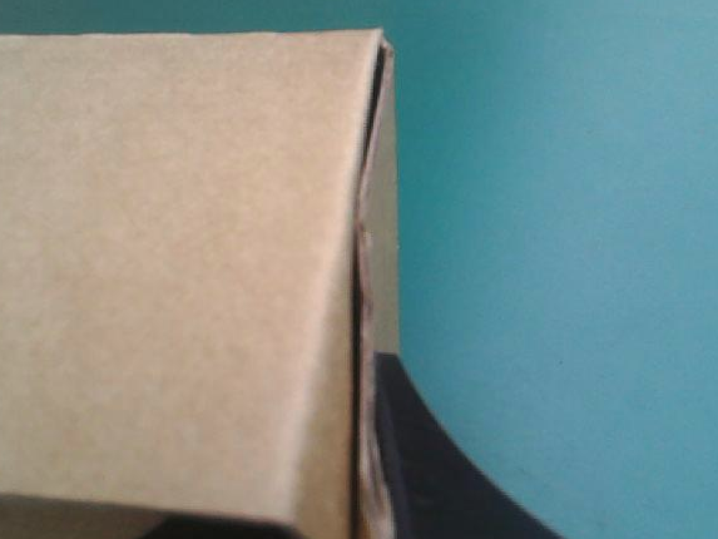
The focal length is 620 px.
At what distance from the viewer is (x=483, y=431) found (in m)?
0.239

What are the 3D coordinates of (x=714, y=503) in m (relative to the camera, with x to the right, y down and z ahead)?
(0.119, 0.078, 0.216)

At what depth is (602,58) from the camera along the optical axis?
1.014 ft

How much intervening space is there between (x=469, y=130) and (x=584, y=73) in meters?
0.064

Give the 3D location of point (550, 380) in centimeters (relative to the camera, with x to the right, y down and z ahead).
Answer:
(7.3, 4.2, 24.3)

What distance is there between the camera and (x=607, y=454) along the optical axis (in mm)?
228

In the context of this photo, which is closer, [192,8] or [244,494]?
[244,494]

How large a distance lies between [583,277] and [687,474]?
0.080 metres

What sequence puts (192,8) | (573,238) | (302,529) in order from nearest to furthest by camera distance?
1. (302,529)
2. (573,238)
3. (192,8)

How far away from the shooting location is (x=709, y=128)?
11.00 inches

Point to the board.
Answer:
[144,257]

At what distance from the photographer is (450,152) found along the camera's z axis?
30.1 centimetres

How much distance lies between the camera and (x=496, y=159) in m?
0.294

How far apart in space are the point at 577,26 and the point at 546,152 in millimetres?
82

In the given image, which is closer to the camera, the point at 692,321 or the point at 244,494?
the point at 244,494

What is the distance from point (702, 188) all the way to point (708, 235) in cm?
2.3

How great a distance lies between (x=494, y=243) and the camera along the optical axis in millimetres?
274

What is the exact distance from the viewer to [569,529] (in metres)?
0.220
